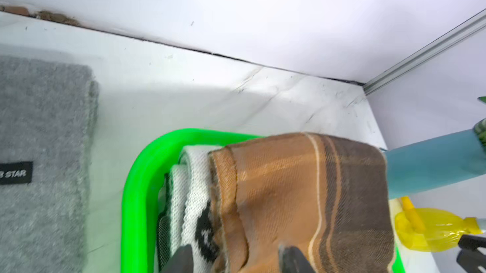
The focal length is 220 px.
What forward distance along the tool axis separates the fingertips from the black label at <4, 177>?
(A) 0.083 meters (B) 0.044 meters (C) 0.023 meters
A
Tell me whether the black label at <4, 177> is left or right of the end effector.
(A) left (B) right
A
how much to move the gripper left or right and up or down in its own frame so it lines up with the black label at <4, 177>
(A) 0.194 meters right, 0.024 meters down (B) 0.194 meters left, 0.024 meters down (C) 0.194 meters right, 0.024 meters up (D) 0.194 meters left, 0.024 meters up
B
